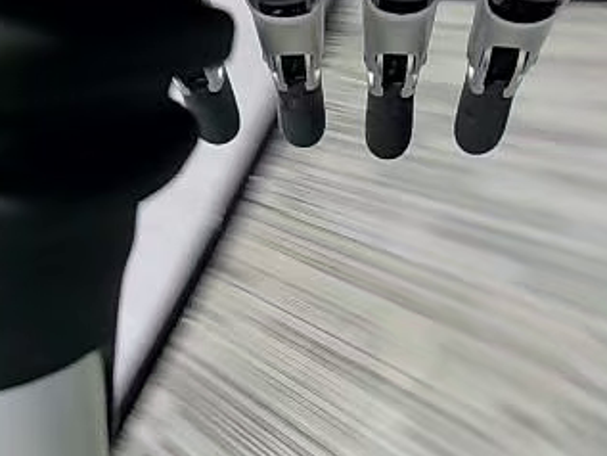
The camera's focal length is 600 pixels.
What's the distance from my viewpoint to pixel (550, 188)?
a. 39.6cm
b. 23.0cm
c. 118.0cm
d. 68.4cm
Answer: d
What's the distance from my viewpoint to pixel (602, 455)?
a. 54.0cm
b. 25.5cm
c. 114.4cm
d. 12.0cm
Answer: a
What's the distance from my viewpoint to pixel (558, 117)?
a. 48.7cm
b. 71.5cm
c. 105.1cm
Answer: b
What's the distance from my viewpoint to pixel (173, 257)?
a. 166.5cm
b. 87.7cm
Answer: b
